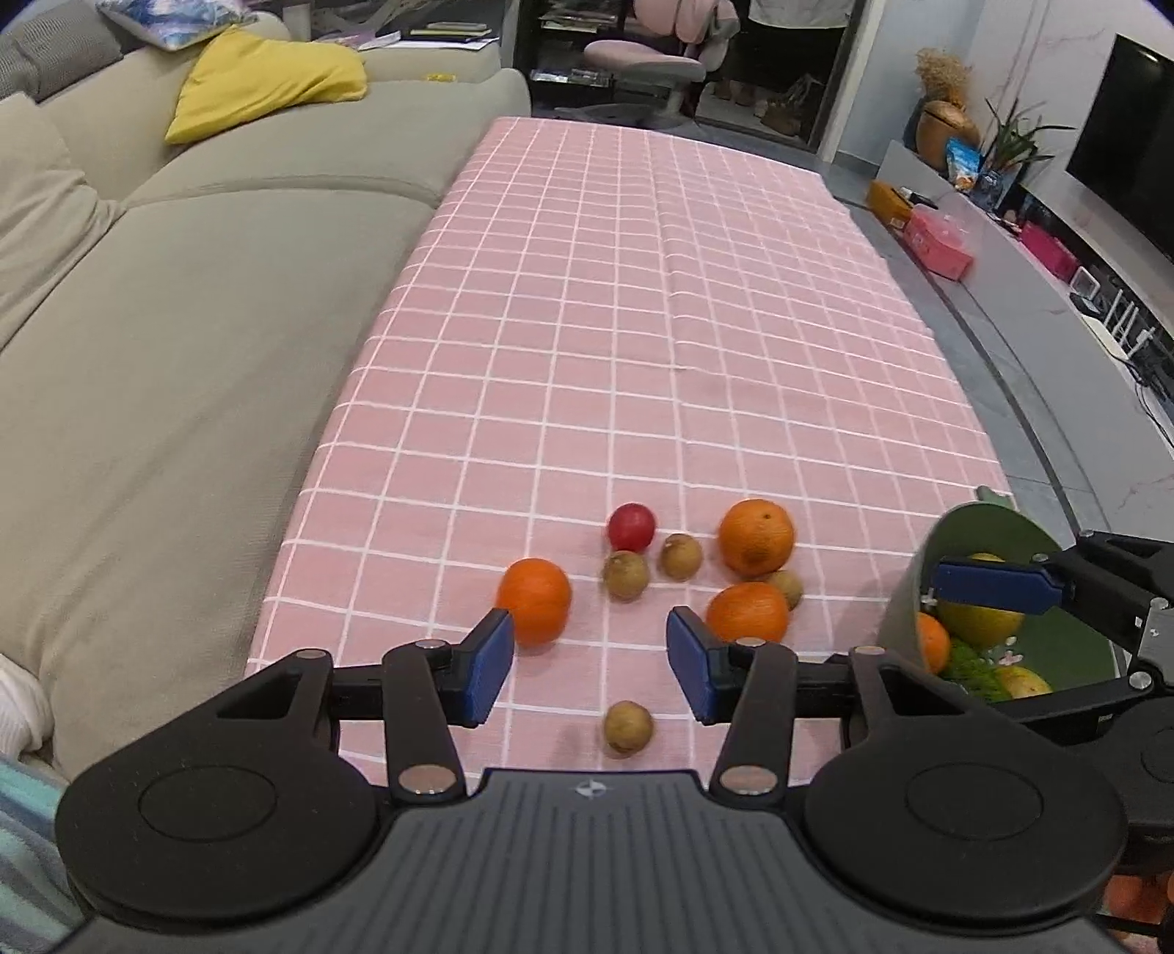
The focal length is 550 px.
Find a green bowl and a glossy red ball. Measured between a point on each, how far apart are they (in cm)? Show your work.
Green bowl: pixel (976, 536), depth: about 29.0 cm
Glossy red ball: pixel (632, 527), depth: about 31.0 cm
Difference across the image: about 22.7 cm
Depth difference = 31.0 - 29.0 = 2.0 cm
Straight-line distance = sqrt(difference across the image^2 + depth difference^2) = sqrt(22.7^2 + 2.0^2) = 22.8 cm
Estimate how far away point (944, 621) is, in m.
0.293
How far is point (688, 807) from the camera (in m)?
0.056
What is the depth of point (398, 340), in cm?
41.1
